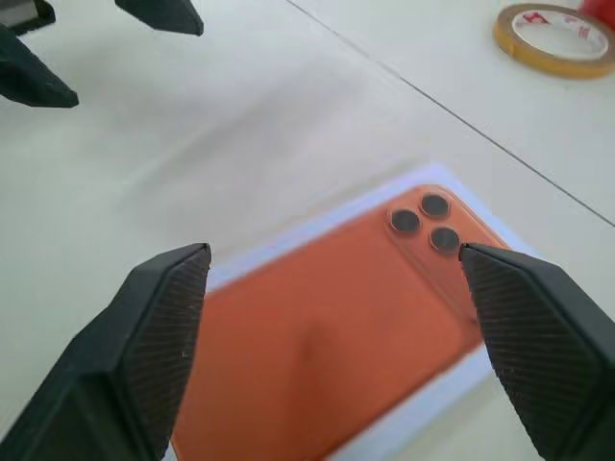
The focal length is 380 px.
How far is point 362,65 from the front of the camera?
0.997 feet

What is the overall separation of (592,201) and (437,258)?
11.2cm

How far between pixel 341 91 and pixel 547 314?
0.247 metres

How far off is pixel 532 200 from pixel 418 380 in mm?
136

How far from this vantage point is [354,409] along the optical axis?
0.482ft

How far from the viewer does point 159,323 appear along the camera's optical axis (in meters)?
0.067

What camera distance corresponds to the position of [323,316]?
0.171m

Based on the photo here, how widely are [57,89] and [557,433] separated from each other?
0.177m

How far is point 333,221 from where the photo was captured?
208 mm

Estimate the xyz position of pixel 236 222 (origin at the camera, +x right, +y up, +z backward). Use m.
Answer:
(-0.036, 0.004, -0.209)

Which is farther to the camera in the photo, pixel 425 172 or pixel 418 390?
pixel 425 172

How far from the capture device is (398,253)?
0.640 feet

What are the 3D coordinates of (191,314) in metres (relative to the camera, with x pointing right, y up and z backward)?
(-0.024, -0.019, -0.083)

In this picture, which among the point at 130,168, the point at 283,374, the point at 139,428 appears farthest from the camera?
the point at 130,168

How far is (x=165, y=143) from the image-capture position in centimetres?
24.5

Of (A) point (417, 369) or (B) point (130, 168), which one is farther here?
(B) point (130, 168)

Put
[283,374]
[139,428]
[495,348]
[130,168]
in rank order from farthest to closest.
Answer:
[130,168], [283,374], [495,348], [139,428]

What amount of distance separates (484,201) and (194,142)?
0.599 ft

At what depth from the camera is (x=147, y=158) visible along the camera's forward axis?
237 millimetres

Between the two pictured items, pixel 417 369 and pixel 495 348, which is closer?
pixel 495 348

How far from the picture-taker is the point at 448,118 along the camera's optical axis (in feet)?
0.874

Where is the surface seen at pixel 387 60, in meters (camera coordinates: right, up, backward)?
(0.069, 0.138, -0.308)

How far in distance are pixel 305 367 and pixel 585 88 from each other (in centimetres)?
30.6
